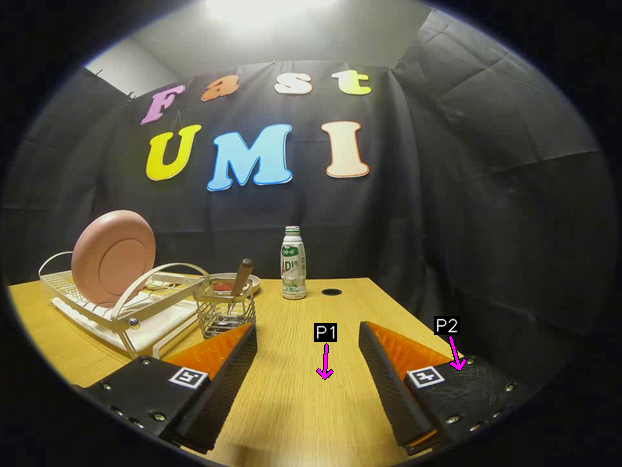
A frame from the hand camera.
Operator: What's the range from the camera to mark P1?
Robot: 0.188 m.
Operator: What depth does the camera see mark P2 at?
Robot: 0.057 m.
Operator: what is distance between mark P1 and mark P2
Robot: 0.183 m.
